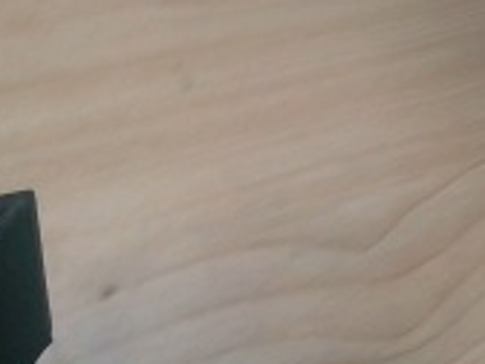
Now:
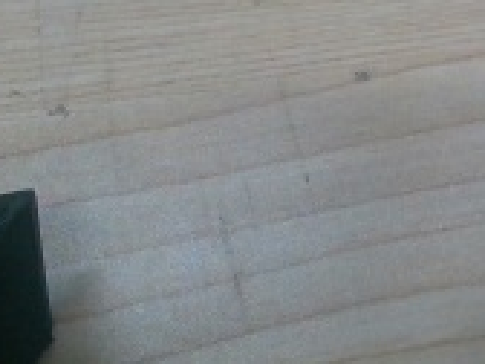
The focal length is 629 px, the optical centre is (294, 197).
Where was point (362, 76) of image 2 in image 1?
[108, 290]
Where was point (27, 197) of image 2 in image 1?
on the gripper
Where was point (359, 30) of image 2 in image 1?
[105, 254]
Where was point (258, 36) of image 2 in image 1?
hidden
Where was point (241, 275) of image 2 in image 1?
out of view
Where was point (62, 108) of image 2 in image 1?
out of view
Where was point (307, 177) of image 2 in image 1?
out of view
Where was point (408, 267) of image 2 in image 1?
out of view
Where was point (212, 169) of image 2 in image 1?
out of view
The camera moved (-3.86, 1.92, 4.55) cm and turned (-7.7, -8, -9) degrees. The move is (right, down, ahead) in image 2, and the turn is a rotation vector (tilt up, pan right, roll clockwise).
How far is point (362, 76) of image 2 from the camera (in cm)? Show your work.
Match in image 1: (108, 290)
Lens distortion: small
With the camera's turn undone = (108, 290) rotated by (7.7, 8, 9) degrees = (196, 181)
Parallax in x = 196 − 362 = -166 px
Pixels from centre = 196 − 294 = -98 px
Depth = (focal length × move right − pixels from centre × move ahead) / parallax = (629 × (-3.86) − (-98) × 4.55) / (-166) = (-2427.94 − (-445.9)) / (-166) = -1982.04 / (-166) = 11.9 cm
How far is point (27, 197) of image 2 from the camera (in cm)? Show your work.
Match in image 1: it moves with the camera, so can't triangulate
Depth ≈ 8.1 cm
